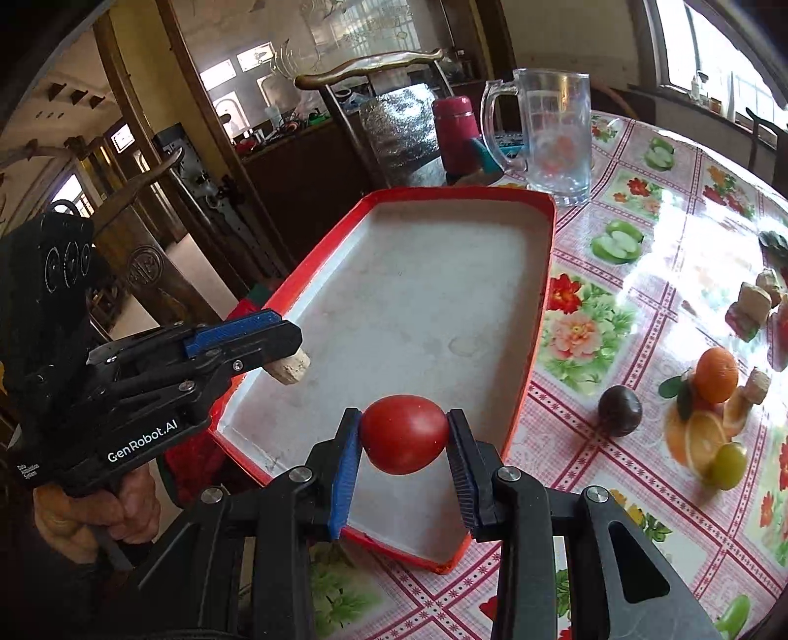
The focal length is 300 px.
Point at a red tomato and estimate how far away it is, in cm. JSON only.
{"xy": [403, 432], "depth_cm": 10.1}
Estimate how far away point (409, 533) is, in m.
0.130
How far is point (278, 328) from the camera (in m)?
0.142
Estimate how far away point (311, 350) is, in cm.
22.8
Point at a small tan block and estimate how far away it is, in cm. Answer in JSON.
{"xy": [288, 369], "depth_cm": 16.0}
